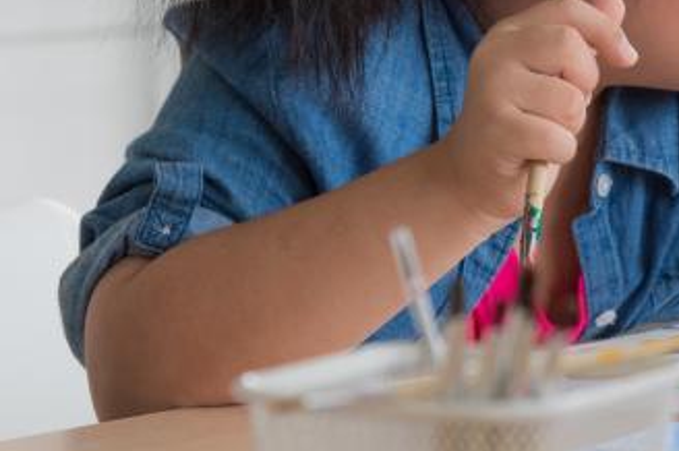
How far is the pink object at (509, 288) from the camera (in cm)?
180.9
